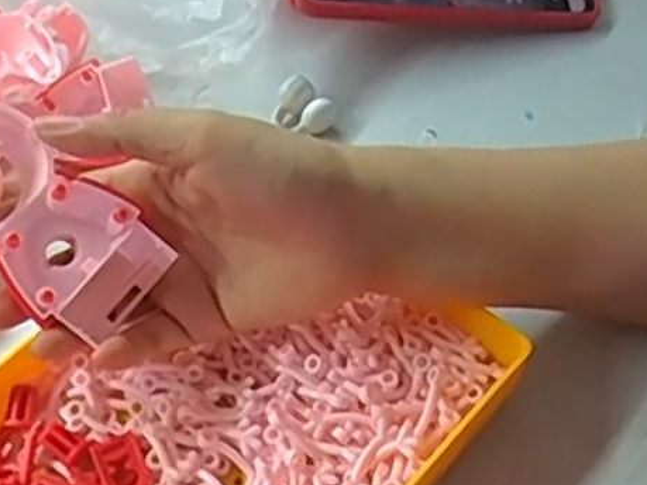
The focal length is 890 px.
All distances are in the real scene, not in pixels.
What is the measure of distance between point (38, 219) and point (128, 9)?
0.568 feet

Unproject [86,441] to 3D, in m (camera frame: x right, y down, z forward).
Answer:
(-0.089, 0.074, 0.337)

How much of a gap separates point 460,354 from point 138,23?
9.51 inches

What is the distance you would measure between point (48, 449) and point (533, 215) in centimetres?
20.1

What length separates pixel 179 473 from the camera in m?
0.325

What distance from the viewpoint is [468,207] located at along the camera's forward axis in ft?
1.059

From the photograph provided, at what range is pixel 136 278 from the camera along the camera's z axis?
1.089ft

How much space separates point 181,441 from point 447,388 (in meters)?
0.101

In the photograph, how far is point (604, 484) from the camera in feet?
1.119

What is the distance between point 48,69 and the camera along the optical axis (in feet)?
1.443

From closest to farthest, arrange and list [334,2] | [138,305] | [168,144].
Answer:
[168,144] → [138,305] → [334,2]

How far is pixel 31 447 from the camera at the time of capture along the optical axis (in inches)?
13.24

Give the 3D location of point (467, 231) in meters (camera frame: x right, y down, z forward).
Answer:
(0.052, -0.004, 0.322)

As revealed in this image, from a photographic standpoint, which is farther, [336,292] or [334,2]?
[334,2]

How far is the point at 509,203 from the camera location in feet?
1.093

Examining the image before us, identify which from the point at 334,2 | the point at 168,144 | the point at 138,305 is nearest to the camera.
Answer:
the point at 168,144

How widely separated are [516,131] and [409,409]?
0.587ft

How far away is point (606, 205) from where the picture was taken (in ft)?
1.103

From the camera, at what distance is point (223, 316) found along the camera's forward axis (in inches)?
13.34

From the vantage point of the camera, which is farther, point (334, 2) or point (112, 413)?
point (334, 2)

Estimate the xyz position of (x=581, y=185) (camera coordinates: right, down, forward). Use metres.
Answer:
(0.097, -0.022, 0.337)

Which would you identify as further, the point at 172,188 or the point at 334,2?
the point at 334,2

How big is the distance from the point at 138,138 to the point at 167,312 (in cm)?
7.1
